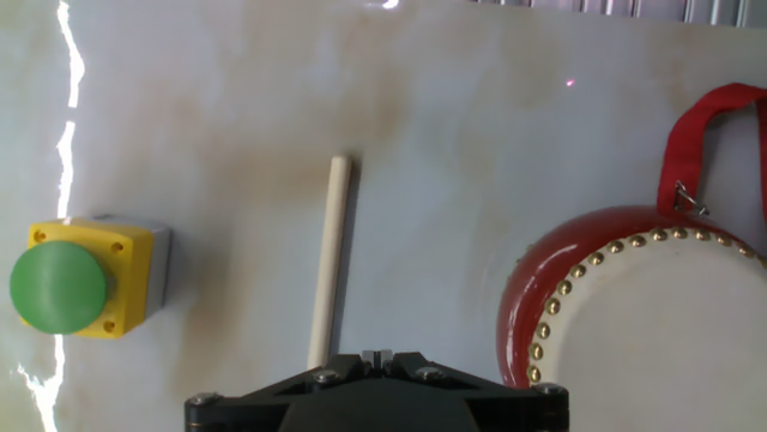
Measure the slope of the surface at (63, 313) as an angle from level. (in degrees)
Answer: 10
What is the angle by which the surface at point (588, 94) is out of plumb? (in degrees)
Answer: 90
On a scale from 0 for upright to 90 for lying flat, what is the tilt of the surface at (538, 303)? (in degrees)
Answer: 2
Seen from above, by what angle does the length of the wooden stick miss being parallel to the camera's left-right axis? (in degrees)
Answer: 83
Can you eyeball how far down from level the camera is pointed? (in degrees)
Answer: 85
